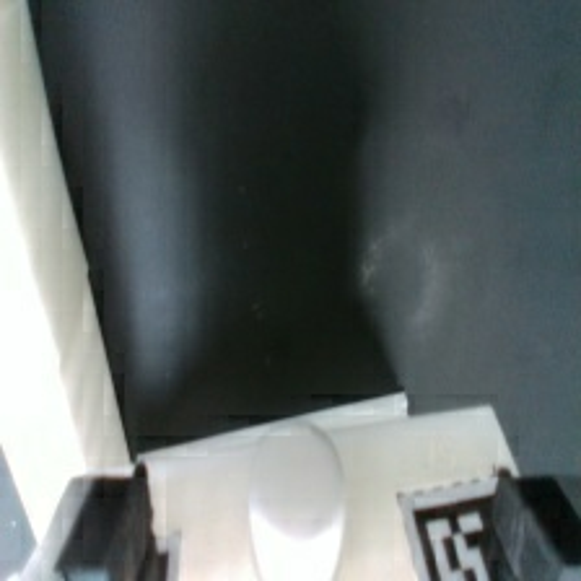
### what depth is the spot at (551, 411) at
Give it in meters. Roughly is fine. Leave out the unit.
0.19

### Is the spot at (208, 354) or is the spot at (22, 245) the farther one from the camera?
spot at (208, 354)

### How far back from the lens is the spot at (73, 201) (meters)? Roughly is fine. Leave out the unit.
0.13

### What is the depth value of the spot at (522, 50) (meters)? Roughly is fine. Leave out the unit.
0.14

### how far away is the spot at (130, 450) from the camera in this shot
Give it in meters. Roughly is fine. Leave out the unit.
0.17

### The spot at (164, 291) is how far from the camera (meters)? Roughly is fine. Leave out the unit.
0.15

